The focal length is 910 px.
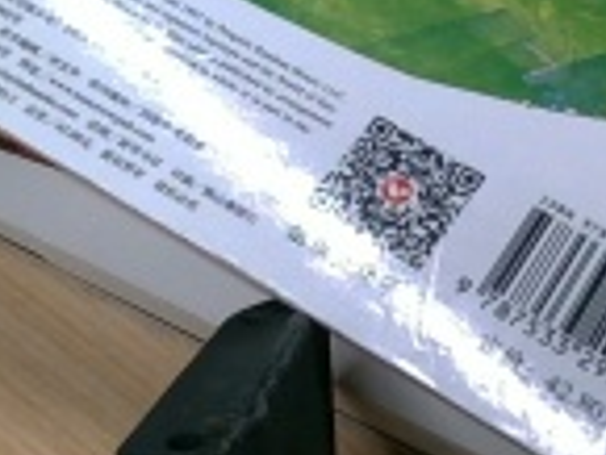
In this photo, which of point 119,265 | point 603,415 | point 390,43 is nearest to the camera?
point 603,415

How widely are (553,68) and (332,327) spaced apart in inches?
1.46

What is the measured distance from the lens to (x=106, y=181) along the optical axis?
96mm

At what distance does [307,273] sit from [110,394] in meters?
0.05

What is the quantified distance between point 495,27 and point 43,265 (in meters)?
0.08

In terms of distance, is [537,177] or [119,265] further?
[119,265]

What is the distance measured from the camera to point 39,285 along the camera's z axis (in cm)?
14.4

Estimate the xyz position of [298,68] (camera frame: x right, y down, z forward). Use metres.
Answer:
(0.000, -0.016, 0.099)

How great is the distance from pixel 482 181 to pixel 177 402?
3.7cm

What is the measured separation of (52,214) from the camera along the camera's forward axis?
0.476ft

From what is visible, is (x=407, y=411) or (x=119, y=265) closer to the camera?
(x=407, y=411)

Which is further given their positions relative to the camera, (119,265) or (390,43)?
(119,265)

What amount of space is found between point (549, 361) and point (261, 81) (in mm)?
42

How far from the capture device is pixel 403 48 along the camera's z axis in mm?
99

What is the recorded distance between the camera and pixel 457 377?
0.267 ft

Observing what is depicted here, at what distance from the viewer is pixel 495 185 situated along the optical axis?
90 mm

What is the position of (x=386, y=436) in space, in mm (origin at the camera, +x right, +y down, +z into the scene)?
(10, 26, 112)

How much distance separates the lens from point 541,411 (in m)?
0.08

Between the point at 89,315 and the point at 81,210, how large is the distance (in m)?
0.02

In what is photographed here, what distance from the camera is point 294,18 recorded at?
102 millimetres

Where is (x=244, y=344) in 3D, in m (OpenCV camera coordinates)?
(-0.005, 0.011, 0.084)

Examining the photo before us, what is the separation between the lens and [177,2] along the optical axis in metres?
0.10

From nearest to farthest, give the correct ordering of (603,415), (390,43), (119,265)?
1. (603,415)
2. (390,43)
3. (119,265)
